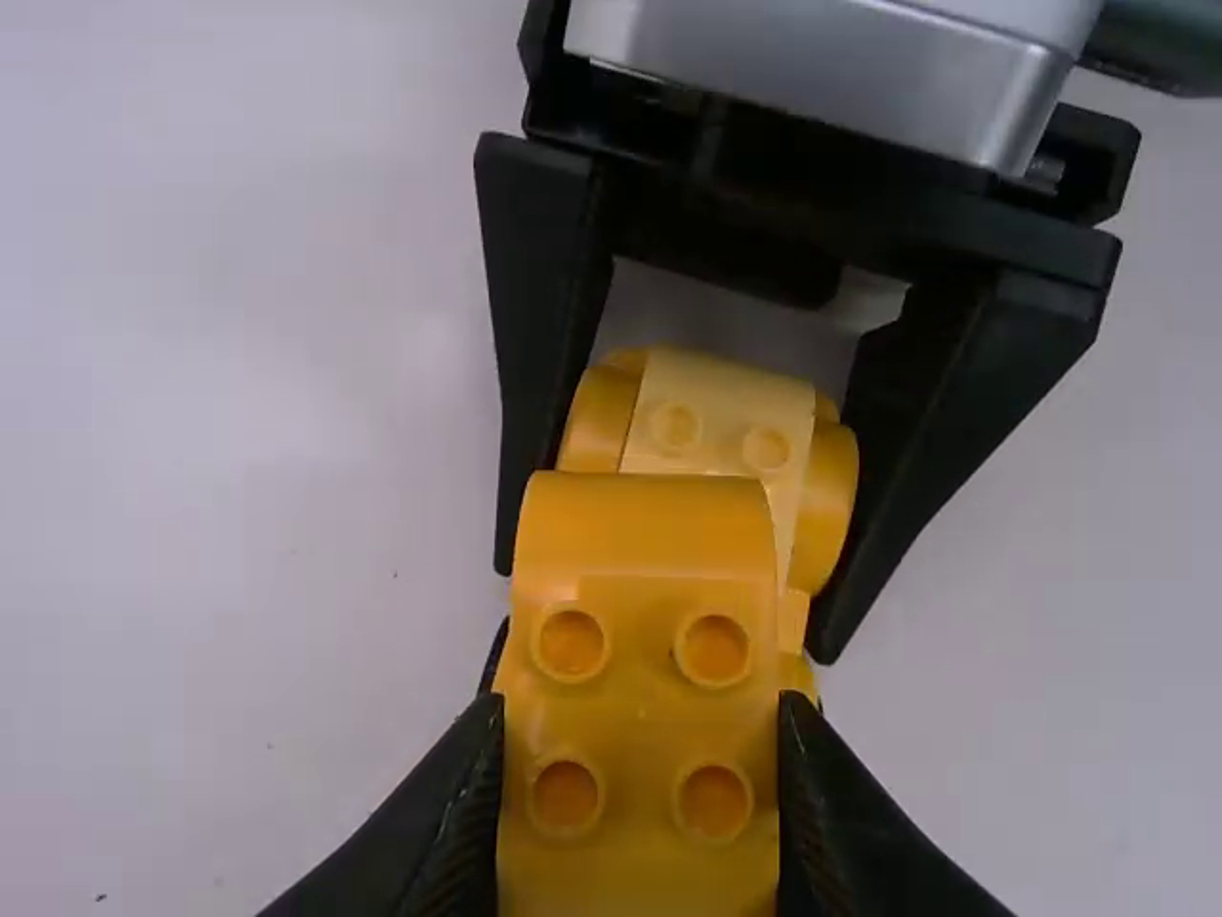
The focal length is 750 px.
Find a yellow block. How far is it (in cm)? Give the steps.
Pixel: (638, 677)
Edge pixels: (505, 695), (776, 695)
Apparent size = 776 - 505 = 271 px
Physical size ~ 3.2 cm
Distance from the camera = focal length * physical size / apparent size = 750 * 3.2 / 271 = 8.9 cm
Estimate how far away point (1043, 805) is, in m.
0.15
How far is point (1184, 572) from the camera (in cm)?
16.6
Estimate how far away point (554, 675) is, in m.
0.09
